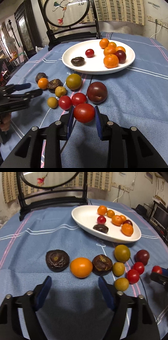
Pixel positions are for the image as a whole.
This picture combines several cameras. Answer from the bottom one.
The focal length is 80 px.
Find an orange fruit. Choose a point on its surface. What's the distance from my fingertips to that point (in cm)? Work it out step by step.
Where the fingertips would meet: at (74, 277), depth ≈ 13.1 cm
Orange fruit: at (81, 267), depth ≈ 12.2 cm
Forward = object depth - fingertip depth = 12.2 - 13.1 = -0.9 cm
Right of the fingertips ≈ 1.1 cm
Down from the fingertips ≈ -1.9 cm
Distance = √(forward² + right² + down²) = √((-0.9)² + 1.1² + (-1.9)²) = 2.4 cm
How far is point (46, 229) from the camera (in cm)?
22.9
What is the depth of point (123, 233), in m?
0.222
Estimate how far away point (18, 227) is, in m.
0.251
